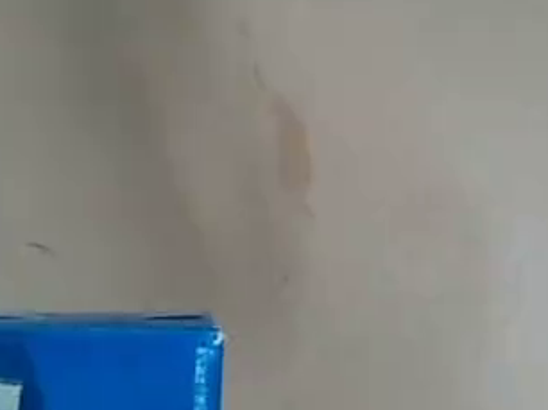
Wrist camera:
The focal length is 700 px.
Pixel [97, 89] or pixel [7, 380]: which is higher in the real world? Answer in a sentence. The one that's higher is pixel [7, 380].
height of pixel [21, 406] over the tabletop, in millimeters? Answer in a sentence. Relative to the tabletop, the height of pixel [21, 406] is 306 millimeters.
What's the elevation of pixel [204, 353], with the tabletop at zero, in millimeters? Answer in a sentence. Pixel [204, 353] is 297 millimeters above the tabletop.
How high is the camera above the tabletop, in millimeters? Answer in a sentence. The lens's height over the tabletop is 434 millimeters.
